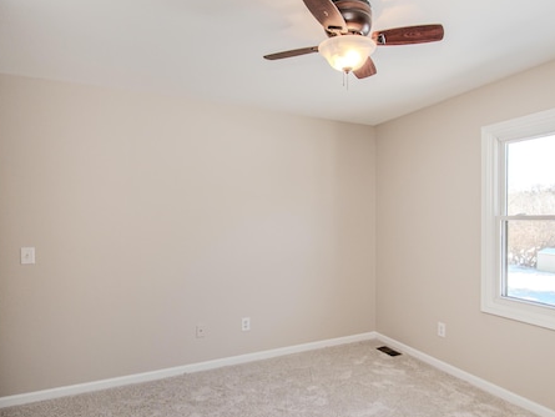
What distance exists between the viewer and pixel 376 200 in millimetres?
4324

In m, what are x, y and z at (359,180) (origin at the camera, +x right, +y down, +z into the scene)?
(0.94, -0.31, 4.26)

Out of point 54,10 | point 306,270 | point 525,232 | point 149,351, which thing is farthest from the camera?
point 306,270

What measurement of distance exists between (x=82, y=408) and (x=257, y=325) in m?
1.54

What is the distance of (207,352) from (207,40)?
2615 mm

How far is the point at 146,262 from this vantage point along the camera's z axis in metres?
3.37

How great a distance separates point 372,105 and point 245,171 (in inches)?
53.8

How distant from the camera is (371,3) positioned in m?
1.93

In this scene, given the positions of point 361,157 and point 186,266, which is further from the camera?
point 361,157

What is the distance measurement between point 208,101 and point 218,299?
182 cm

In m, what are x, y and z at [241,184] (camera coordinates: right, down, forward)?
(-0.34, -0.23, 3.73)

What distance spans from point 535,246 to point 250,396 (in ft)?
8.06

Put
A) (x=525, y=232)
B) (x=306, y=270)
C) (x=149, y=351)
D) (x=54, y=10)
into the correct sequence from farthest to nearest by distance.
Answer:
(x=306, y=270) > (x=149, y=351) > (x=525, y=232) > (x=54, y=10)

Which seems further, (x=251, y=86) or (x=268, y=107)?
(x=268, y=107)

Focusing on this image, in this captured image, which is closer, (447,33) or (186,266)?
(447,33)

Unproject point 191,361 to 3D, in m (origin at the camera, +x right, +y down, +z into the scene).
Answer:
(-0.77, 1.38, 3.48)

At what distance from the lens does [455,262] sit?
3240 mm

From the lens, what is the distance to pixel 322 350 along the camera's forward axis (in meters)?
3.91

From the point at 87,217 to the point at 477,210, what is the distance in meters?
3.18

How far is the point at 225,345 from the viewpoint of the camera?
3.61 metres

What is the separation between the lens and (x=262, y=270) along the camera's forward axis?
379 cm

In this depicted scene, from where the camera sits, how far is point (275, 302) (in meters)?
3.83

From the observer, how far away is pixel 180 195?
3.49 metres
